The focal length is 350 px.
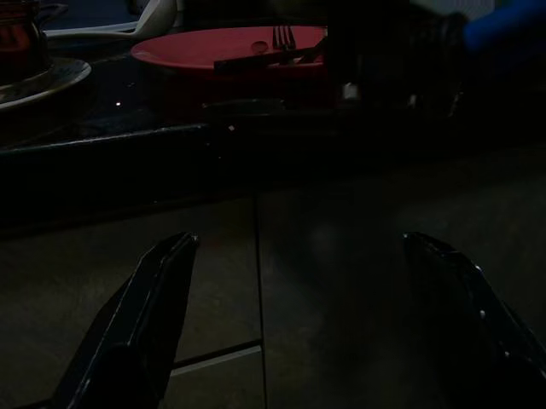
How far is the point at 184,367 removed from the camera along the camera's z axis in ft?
1.14

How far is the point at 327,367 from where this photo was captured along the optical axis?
418 millimetres

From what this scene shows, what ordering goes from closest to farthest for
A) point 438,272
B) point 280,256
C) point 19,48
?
point 438,272
point 19,48
point 280,256

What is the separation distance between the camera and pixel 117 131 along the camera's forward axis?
0.20 m

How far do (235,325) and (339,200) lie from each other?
159 millimetres

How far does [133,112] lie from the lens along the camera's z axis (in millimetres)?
229

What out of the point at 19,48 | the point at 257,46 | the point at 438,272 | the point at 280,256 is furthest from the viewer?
the point at 257,46

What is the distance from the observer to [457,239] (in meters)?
0.38

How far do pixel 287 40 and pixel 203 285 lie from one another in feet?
0.88

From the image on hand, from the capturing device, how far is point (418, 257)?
99 mm

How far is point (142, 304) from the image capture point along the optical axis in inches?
2.83

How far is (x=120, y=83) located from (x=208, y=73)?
3.49 inches

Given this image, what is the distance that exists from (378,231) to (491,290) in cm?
25.9

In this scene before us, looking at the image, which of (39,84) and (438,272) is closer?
(438,272)

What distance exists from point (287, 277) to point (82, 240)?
174 mm

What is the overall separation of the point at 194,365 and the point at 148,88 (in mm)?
268

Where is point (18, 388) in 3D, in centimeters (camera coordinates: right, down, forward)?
(-22.0, 16.3, 29.8)

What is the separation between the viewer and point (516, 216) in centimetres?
39.1

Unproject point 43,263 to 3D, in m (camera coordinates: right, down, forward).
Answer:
(-0.162, 0.045, 0.243)

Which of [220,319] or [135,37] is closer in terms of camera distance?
[220,319]

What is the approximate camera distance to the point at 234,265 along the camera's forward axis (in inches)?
11.76

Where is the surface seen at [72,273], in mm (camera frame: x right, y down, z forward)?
(-147, 54, 254)

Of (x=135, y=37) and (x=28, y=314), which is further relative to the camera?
(x=135, y=37)
